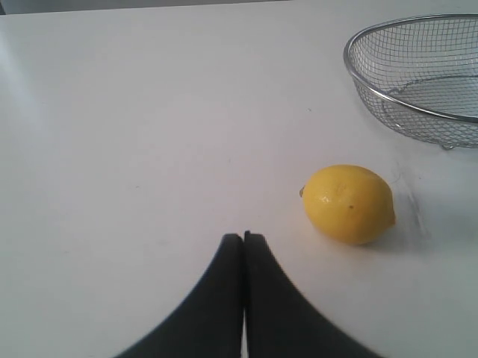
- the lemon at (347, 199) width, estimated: 57 mm.
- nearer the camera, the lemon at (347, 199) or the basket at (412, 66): The lemon.
